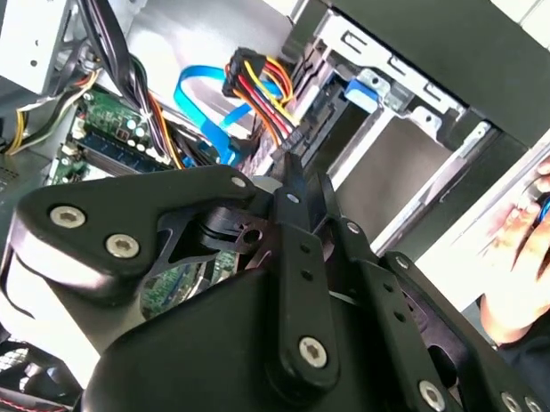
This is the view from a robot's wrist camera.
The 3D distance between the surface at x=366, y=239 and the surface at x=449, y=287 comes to 0.392 meters.
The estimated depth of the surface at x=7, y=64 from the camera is 0.160 meters.
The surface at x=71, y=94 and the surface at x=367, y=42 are 0.264 meters apart.
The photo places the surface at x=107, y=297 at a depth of 0.069 meters.
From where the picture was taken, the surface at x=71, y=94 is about 0.302 meters away.
